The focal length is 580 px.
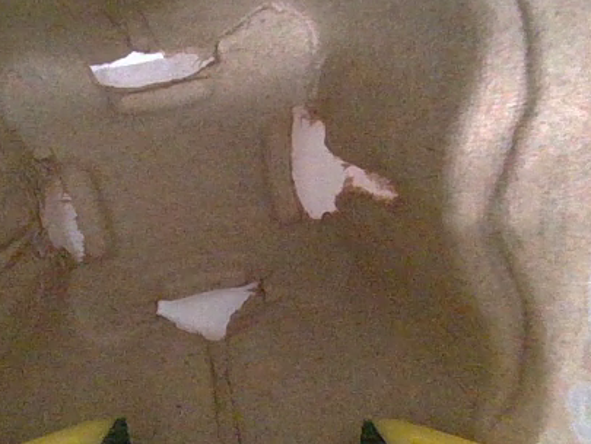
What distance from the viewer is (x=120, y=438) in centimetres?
8.7

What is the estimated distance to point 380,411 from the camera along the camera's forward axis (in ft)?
0.337

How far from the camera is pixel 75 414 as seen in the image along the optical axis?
0.325ft

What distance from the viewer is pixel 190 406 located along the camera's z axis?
0.103m

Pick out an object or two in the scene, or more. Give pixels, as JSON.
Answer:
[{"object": "brown pulp cup carrier", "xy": [232, 175]}]

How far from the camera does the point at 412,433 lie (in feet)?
0.276

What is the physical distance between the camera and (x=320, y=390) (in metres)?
0.106
